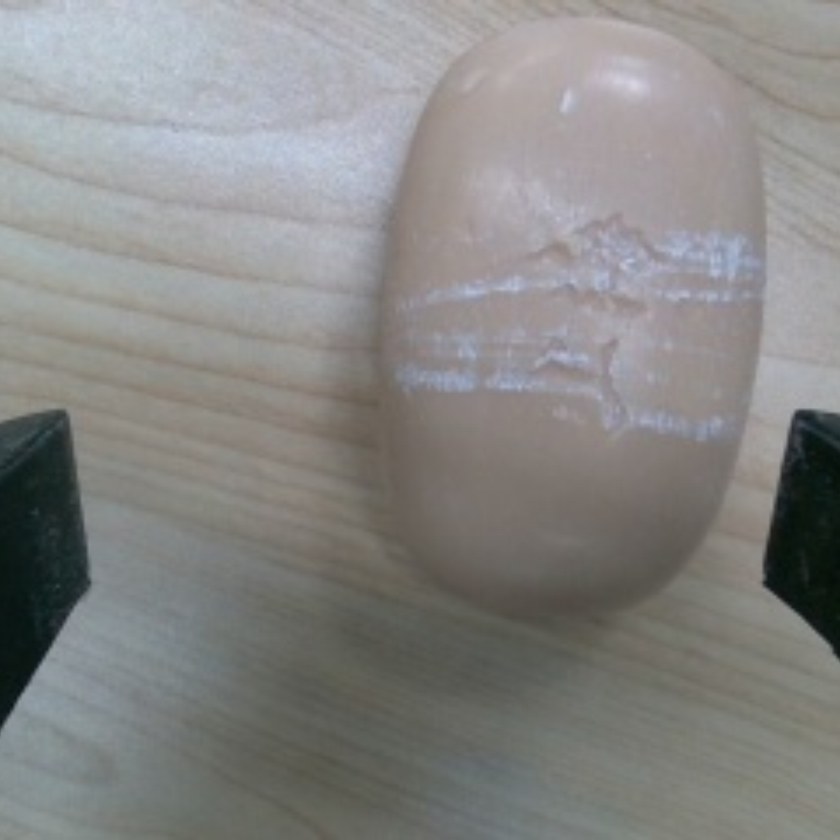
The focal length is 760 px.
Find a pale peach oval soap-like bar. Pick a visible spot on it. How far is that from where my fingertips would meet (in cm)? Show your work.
Where the fingertips would meet: pixel (443, 463), depth: about 11.2 cm
Pale peach oval soap-like bar: pixel (579, 253), depth: about 10.7 cm
Ahead = object depth - fingertip depth = 10.7 - 11.2 = -0.5 cm
Right of the fingertips: about 1.9 cm
Down from the fingertips: about -3.0 cm
Distance = sqrt(ahead^2 + right^2 + down^2) = sqrt((-0.5)^2 + 1.9^2 + (-3.0)^2) = 3.6 cm
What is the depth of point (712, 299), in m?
0.109
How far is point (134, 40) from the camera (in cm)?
12.8
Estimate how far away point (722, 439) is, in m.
0.112
